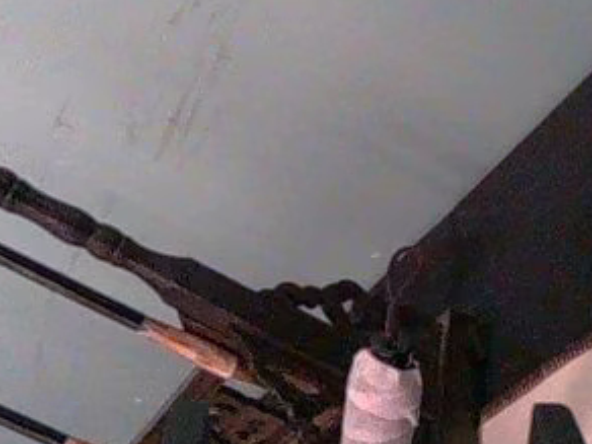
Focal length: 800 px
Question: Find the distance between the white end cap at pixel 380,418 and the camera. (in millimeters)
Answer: Around 156 mm.

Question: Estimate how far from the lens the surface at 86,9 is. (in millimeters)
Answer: Looks like 418 mm.

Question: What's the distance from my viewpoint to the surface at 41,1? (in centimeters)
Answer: 41.9 cm from the camera.

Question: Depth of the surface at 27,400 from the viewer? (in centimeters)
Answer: I'd estimate 74.4 cm.

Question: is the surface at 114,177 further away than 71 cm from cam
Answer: no

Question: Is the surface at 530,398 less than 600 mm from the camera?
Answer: yes

